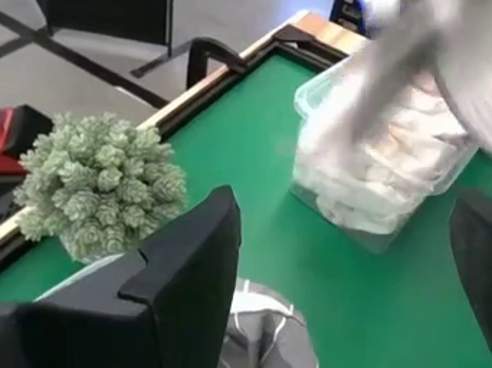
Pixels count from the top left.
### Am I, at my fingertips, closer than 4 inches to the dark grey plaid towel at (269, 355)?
no

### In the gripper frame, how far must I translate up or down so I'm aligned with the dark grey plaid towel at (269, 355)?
down 5.9 inches

